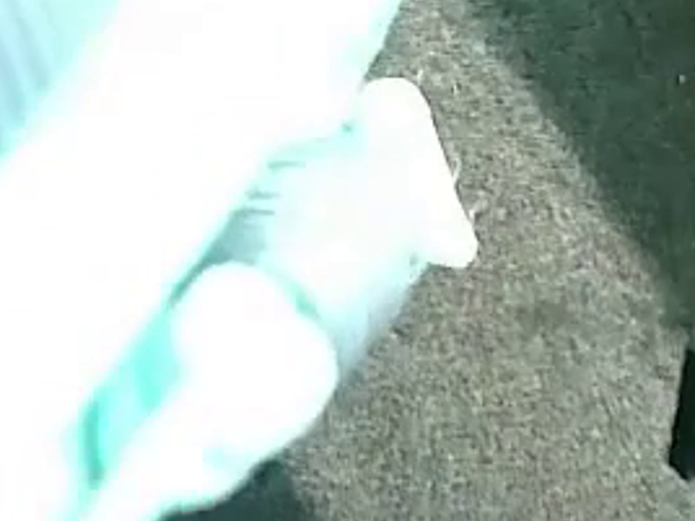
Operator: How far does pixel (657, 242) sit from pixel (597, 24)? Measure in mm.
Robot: 51
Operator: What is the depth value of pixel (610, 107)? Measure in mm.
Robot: 253
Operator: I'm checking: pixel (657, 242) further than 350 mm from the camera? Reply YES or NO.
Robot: NO
